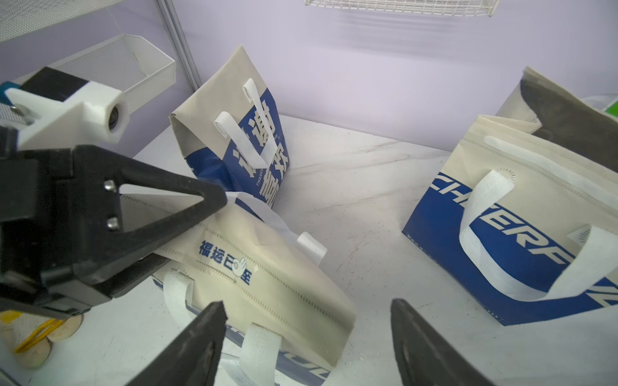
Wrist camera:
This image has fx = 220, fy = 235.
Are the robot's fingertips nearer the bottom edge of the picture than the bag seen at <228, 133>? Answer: yes
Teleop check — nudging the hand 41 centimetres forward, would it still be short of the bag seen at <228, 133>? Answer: no
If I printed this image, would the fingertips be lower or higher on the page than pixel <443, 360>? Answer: higher
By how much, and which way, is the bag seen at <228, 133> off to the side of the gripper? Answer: left by 117 millimetres
